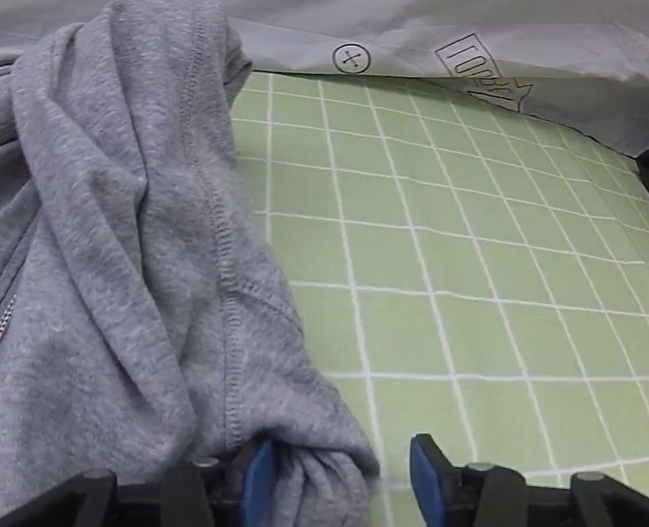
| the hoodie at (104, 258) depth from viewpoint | 12.0 cm |
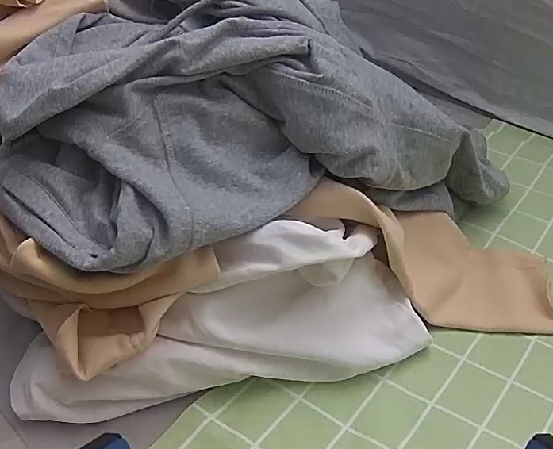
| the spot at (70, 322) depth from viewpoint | 36.0 cm |
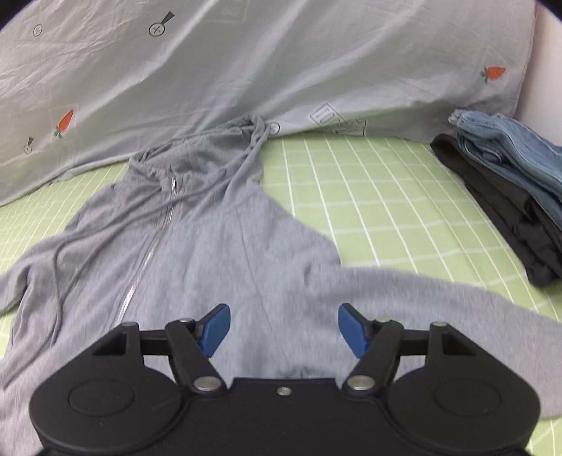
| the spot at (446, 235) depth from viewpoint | 26.8 cm |
